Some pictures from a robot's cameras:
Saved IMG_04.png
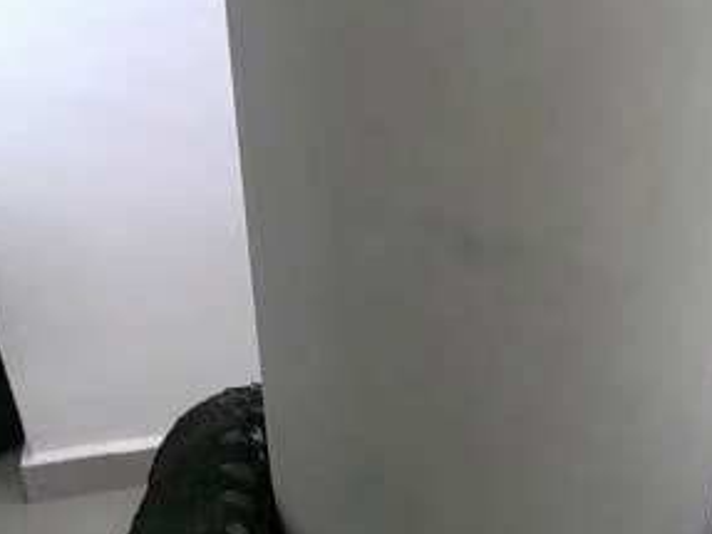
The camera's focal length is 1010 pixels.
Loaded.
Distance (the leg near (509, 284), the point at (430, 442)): 1.1cm.
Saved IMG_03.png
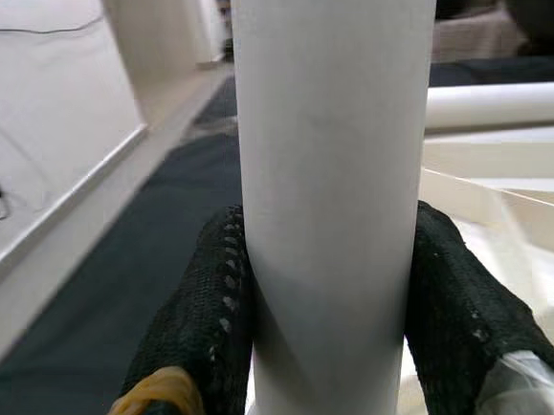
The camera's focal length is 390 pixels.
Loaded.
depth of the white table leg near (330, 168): 6.1cm.
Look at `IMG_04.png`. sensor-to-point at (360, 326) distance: 6.0cm.
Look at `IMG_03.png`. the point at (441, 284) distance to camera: 6.7cm.
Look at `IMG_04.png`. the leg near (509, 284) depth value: 5.7cm.
